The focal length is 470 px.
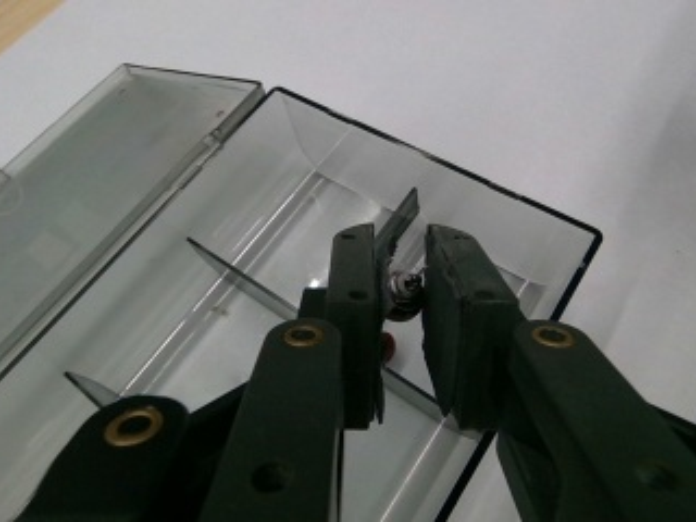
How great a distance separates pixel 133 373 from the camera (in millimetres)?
180

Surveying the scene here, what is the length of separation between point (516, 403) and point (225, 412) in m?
0.046

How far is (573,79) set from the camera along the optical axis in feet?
0.704

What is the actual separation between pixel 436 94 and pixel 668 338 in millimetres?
142

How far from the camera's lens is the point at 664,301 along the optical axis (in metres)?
0.162

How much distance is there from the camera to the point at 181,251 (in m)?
0.179

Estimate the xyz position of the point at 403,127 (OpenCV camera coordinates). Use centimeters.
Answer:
(2.6, -6.1, 21.6)

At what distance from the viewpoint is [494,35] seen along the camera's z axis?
23.4 cm

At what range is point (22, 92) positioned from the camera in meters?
0.267

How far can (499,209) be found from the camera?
0.147 meters

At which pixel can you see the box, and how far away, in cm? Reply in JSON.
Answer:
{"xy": [516, 207], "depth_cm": 14.1}

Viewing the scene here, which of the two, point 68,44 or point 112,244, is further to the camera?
point 68,44

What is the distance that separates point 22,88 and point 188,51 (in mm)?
95

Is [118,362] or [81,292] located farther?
[118,362]

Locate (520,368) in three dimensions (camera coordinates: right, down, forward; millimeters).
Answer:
(26, 16, 71)

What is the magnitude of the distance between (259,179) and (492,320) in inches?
5.32

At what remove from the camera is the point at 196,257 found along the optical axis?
7.46 inches

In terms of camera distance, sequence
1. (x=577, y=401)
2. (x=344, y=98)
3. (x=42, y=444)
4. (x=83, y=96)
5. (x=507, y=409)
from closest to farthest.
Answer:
(x=577, y=401) → (x=507, y=409) → (x=42, y=444) → (x=344, y=98) → (x=83, y=96)
